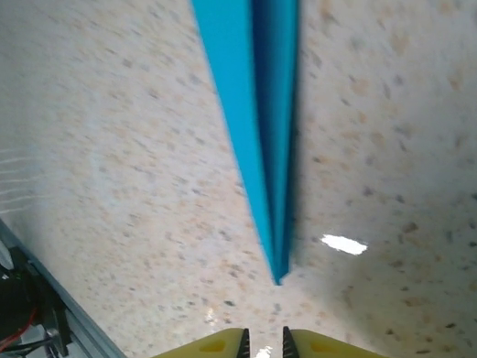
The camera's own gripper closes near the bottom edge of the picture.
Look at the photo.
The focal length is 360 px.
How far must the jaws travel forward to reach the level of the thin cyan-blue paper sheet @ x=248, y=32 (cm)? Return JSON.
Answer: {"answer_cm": 4.0}
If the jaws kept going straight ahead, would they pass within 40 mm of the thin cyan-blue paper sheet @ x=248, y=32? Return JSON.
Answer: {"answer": false}
